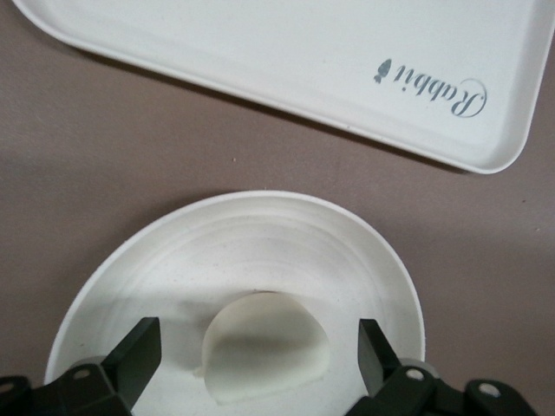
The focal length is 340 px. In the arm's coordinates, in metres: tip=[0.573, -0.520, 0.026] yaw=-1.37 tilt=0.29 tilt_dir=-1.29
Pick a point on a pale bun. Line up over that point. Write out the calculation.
Pale bun: at (264, 347)
Spot straight below the gripper: (257, 335)
Error right in the image ≈ 0.003 m
Error up in the image ≈ -0.006 m
Image right, in the arm's axes = (cos(yaw), sin(yaw)) = (cos(-1.37), sin(-1.37)) = (0.199, -0.980)
Image up, in the arm's axes = (-sin(yaw), cos(yaw)) = (0.980, 0.199)
Move = error right × image right + error up × image up = 0.003 × (0.199, -0.980) + (-0.006) × (0.980, 0.199) = (-0.005, -0.004) m
Target = tip + move = (0.573, -0.520) + (-0.005, -0.004) = (0.568, -0.524) m
Distance to move = √((-0.005)² + (-0.004)²) = 0.006 m
Already lined up (within 0.02 m)? 0.006 < 0.02, so yes
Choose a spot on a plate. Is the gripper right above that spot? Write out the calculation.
Plate: at (261, 235)
Spot straight below the gripper: (257, 335)
Error right in the image ≈ 0.007 m
Error up in the image ≈ 0.049 m
Image right, in the arm's axes = (cos(yaw), sin(yaw)) = (cos(-1.37), sin(-1.37)) = (0.199, -0.980)
Image up, in the arm's axes = (-sin(yaw), cos(yaw)) = (0.980, 0.199)
Move = error right × image right + error up × image up = 0.007 × (0.199, -0.980) + 0.049 × (0.980, 0.199) = (0.049, 0.003) m
Target = tip + move = (0.573, -0.520) + (0.049, 0.003) = (0.622, -0.517) m
Distance to move = √(0.049² + 0.003²) = 0.049 m
Lined up (within 0.02 m)? 0.049 ≥ 0.02, so no
